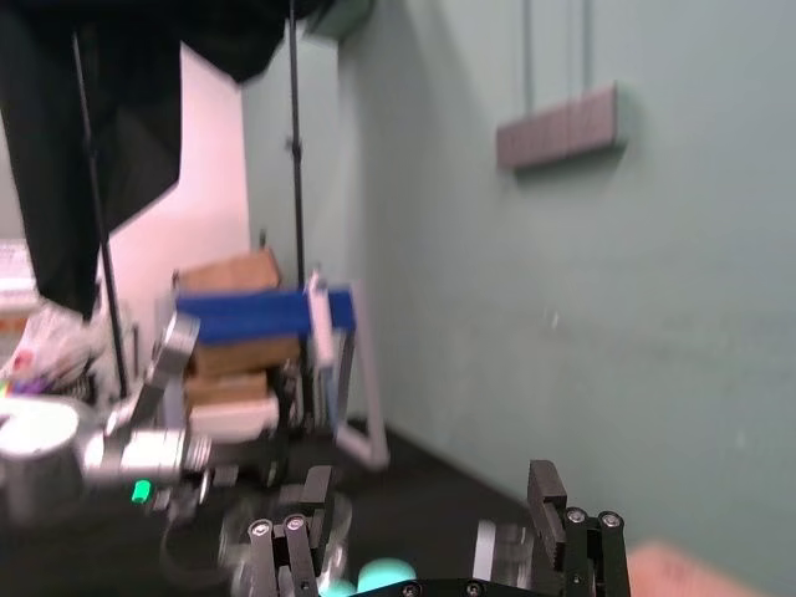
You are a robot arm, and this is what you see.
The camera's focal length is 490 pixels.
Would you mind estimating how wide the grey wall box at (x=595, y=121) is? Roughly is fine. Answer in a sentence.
I'd estimate 4 in.
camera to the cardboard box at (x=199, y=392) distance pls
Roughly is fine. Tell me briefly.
Depth: 70 in.
